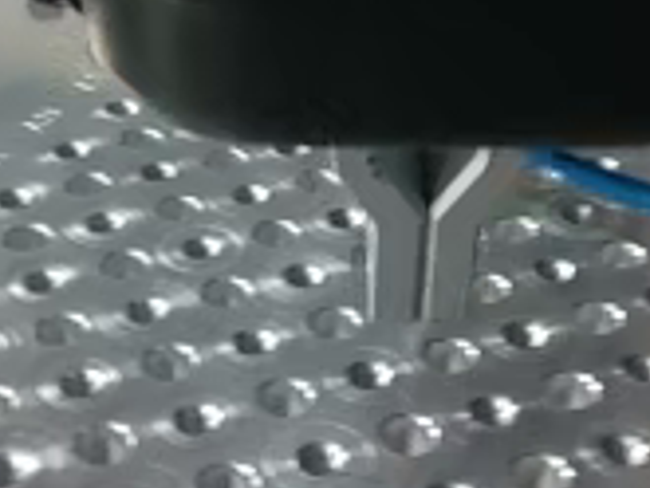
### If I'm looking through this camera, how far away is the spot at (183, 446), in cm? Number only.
17.6

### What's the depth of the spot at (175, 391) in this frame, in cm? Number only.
18.6

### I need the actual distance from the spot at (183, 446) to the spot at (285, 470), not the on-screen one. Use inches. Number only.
0.6

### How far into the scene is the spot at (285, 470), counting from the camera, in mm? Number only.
173

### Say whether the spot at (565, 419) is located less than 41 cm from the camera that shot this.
yes

